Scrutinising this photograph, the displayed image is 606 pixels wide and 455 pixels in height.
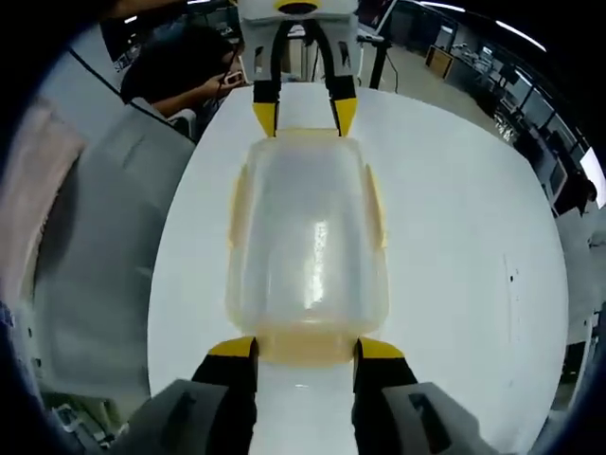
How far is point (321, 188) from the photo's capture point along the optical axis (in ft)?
0.612

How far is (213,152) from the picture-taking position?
292mm

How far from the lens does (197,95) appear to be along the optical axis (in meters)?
0.545

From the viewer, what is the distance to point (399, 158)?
11.27 inches

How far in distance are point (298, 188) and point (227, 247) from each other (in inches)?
4.43

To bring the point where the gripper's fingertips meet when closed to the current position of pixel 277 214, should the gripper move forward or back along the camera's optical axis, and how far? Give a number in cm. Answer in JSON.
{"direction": "forward", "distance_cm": 5.1}

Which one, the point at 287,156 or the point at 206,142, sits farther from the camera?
the point at 206,142

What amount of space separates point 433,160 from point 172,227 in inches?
17.63

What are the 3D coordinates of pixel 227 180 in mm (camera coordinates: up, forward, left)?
(90, 267, 111)

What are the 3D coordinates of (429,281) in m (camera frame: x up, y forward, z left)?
(-0.049, 0.213, -0.158)

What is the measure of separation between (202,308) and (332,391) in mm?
174

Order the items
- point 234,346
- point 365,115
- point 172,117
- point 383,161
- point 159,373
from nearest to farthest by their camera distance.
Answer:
point 234,346, point 159,373, point 383,161, point 365,115, point 172,117

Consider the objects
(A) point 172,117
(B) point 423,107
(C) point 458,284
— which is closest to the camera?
(C) point 458,284

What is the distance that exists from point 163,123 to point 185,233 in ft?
0.698

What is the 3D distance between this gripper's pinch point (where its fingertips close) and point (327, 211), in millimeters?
97

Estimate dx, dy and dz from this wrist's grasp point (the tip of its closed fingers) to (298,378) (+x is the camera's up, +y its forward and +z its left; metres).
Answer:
(-0.089, 0.048, 0.016)

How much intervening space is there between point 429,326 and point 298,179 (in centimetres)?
22.7

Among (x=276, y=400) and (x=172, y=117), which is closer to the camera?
(x=276, y=400)

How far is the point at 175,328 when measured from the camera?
0.626ft

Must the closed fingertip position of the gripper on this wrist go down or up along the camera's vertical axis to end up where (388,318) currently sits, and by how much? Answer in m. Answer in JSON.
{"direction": "down", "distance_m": 0.031}

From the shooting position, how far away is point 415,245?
0.230m

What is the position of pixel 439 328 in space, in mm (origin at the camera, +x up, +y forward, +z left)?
(-108, 190, -170)

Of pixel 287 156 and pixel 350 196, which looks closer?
pixel 350 196

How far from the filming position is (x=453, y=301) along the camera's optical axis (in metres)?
0.201

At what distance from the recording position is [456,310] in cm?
19.7

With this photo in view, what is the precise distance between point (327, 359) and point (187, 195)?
0.282 m

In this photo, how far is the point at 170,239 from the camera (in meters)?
0.233
